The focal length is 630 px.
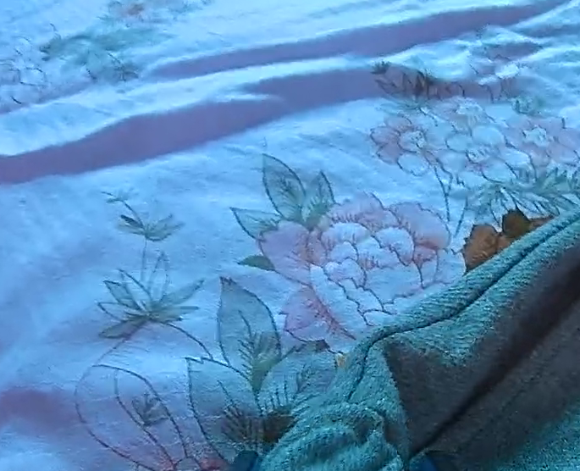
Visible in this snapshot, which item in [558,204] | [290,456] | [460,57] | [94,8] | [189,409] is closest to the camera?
[290,456]

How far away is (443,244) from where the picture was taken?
0.199 metres

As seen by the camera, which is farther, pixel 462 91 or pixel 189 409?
pixel 462 91

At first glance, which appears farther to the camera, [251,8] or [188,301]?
[251,8]

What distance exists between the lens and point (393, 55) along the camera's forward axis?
27.8 cm

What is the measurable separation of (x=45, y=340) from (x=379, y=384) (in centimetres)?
12.5

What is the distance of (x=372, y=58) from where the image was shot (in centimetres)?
27.9

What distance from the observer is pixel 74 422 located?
178mm

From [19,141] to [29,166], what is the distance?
2.7 centimetres

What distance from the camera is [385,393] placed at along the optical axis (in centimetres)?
13.0

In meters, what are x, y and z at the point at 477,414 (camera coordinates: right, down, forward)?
(0.042, 0.040, 0.135)

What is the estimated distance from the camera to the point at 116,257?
0.223 metres

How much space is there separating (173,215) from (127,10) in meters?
0.211

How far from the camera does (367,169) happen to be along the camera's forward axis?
23.1cm

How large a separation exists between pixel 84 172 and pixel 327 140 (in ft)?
0.342

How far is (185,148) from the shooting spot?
259 mm

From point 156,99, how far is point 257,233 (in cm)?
11.0

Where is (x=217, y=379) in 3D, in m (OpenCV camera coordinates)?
(-0.022, 0.042, 0.181)

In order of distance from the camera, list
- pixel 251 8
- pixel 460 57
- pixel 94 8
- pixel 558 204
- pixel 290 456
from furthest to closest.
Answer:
pixel 94 8 > pixel 251 8 > pixel 460 57 > pixel 558 204 > pixel 290 456

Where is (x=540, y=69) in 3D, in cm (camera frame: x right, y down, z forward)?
(10.6, -7.4, 25.2)

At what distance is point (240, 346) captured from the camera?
18.7 cm

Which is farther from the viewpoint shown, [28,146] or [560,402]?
[28,146]

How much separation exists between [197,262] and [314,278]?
0.042 m
